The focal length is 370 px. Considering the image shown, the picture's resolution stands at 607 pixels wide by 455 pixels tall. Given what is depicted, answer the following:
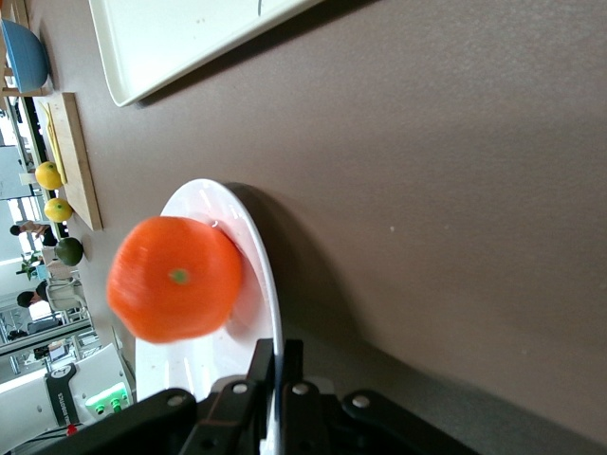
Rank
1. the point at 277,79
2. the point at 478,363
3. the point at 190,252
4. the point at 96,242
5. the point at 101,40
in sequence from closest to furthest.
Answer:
the point at 478,363 < the point at 277,79 < the point at 190,252 < the point at 101,40 < the point at 96,242

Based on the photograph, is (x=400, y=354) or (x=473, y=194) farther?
(x=400, y=354)

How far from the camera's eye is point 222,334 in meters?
0.25

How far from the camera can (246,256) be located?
0.686 feet

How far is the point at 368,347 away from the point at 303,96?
114 millimetres

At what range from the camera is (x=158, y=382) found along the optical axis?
29.2cm

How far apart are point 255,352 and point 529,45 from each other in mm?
133

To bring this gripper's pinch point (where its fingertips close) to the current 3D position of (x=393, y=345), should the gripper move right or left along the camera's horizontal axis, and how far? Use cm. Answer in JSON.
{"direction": "right", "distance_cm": 4.6}

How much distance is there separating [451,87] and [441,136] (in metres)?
0.01

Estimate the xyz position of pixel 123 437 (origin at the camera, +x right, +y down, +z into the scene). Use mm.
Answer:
(-47, 54, 94)

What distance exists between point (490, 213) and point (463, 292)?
2.8cm

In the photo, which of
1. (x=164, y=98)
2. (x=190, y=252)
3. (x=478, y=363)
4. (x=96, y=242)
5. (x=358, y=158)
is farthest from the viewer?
(x=96, y=242)

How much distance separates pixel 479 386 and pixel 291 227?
0.351 ft

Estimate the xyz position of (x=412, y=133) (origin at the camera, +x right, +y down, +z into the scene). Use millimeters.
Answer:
(35, -32, 121)

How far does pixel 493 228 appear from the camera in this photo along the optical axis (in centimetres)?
10.7

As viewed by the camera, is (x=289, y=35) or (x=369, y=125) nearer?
(x=369, y=125)

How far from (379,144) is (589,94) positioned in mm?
63

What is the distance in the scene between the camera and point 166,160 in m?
0.32

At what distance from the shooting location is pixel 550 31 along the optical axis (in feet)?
0.28

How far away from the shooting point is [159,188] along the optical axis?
1.135ft

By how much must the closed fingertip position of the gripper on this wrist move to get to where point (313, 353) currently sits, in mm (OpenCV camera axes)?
(15, 7, 33)

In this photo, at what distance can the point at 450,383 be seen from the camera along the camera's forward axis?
0.13 metres

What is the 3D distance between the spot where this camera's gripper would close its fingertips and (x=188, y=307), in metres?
0.06

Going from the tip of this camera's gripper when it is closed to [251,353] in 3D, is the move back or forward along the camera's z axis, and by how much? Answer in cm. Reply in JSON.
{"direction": "forward", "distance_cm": 5.8}

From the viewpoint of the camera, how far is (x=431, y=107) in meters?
0.11

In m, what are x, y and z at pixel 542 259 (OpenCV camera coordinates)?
(0.064, 0.008, 0.098)

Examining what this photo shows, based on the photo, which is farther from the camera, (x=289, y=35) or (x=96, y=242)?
(x=96, y=242)
